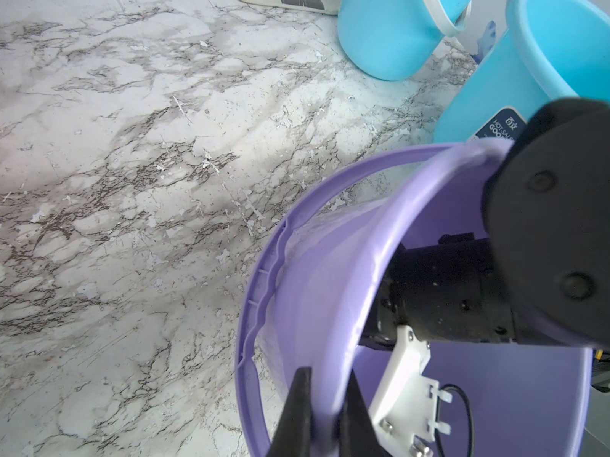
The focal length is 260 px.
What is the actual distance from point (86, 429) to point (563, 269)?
13.01 inches

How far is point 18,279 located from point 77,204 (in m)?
0.077

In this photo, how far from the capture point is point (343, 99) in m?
0.410

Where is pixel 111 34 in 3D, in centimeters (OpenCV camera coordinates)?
(-25.2, -23.8, 35.4)

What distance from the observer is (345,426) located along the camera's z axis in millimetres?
68

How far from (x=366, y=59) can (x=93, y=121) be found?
0.385 meters

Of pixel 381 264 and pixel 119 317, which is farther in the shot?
pixel 119 317

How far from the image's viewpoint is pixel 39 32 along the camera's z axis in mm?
332

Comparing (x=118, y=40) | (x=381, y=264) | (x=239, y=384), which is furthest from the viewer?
(x=118, y=40)

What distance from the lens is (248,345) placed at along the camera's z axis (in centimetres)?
15.0

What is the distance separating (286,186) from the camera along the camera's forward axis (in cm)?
33.5

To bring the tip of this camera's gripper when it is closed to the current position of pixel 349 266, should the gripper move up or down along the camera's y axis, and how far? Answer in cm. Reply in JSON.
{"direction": "up", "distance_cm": 4.2}

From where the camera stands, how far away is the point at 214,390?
0.247 m

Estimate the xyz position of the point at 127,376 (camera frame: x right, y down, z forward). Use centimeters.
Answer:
(-15.9, 12.5, 23.8)

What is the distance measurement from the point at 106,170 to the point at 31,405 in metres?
0.209

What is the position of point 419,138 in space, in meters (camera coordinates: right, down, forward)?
(0.192, -0.139, 0.419)

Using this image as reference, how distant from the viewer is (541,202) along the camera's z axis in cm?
7.3

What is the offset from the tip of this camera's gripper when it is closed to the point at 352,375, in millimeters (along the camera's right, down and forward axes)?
(11, -5, -7)

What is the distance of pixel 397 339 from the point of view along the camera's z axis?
0.145 m

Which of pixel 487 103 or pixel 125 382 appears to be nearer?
pixel 125 382

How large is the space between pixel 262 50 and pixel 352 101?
0.157 m

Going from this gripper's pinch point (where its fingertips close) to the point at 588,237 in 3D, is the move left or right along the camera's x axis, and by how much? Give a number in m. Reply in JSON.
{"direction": "right", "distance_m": 0.071}

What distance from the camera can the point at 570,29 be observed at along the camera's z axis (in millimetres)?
335

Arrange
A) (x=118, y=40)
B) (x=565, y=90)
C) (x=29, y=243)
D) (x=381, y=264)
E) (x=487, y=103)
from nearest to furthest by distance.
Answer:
1. (x=381, y=264)
2. (x=565, y=90)
3. (x=29, y=243)
4. (x=487, y=103)
5. (x=118, y=40)

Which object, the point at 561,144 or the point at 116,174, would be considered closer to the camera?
the point at 561,144

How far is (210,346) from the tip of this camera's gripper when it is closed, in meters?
0.200

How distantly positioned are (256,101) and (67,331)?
319 millimetres
